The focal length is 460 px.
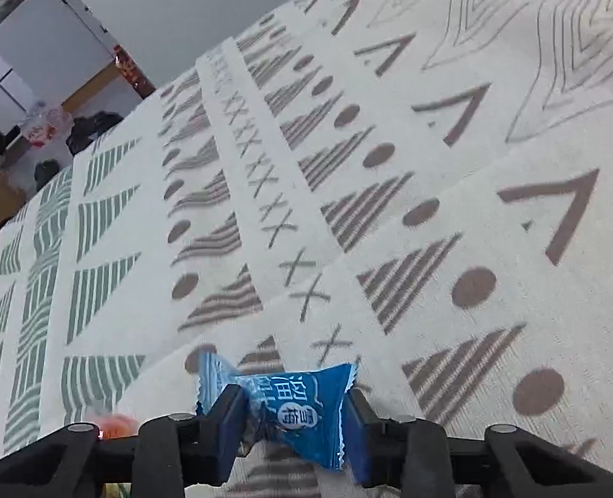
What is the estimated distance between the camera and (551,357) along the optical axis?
130 millimetres

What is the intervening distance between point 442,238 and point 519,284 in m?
0.04

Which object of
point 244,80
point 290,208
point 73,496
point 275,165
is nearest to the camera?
point 73,496

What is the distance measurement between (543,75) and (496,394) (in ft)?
0.49

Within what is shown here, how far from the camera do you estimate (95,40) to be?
212.4cm

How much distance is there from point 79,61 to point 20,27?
40.8 centimetres

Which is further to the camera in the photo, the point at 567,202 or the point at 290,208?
the point at 290,208

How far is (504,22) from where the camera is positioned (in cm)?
21.2

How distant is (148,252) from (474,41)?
23.1cm

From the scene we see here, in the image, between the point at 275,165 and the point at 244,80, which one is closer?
the point at 275,165

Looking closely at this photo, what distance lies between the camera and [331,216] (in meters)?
0.22

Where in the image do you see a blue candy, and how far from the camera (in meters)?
[288,405], 0.128 meters

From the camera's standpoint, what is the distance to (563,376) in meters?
0.12

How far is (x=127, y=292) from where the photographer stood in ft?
0.87

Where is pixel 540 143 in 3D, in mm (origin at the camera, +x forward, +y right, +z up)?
(176, 99, 46)

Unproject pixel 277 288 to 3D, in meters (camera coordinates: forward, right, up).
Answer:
(0.209, -0.013, -0.018)

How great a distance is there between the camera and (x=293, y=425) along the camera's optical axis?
0.13 metres

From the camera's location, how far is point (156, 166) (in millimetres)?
341
